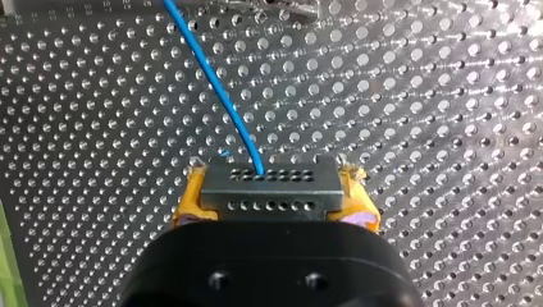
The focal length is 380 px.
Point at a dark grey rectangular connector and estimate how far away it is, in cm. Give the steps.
Location: (296, 193)
Edge pixels: (201, 190), (341, 188)
Size in the image = √((341 - 201)² + (190 - 188)²) = 140 px
True size ≈ 4.2 cm
Distance from the camera = focal length · true size / size in the image = 380 · 4.2 / 140 = 11.4 cm
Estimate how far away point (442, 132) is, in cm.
30.5
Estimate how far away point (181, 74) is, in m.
0.35
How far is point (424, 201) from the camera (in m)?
0.33
